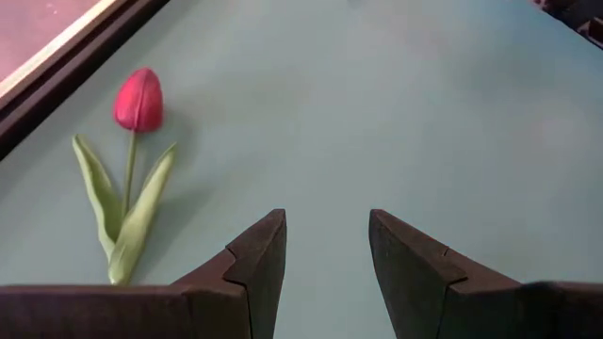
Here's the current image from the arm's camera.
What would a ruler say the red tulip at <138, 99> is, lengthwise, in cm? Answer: 4.4
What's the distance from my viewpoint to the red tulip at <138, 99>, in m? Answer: 0.211
